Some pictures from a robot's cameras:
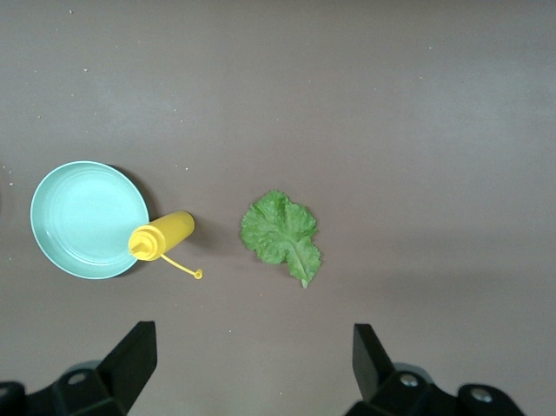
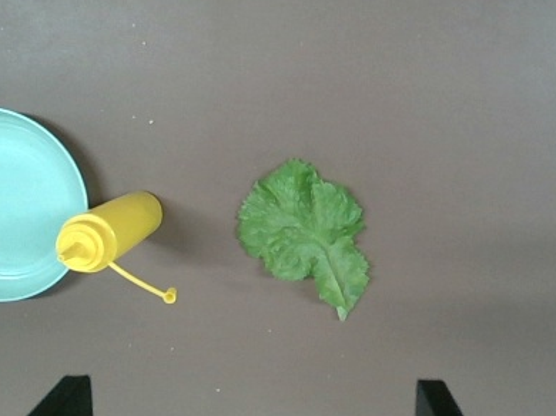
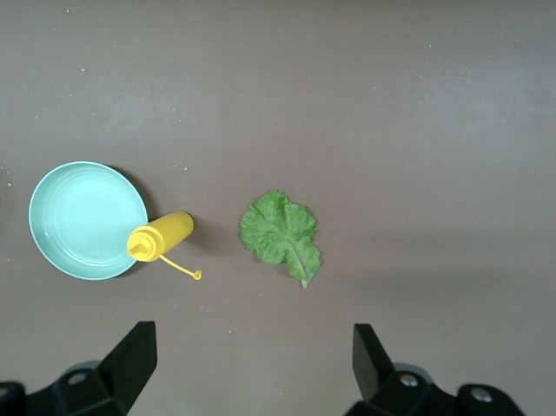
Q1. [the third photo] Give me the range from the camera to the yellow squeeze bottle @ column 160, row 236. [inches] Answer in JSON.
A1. {"result_in": 16}

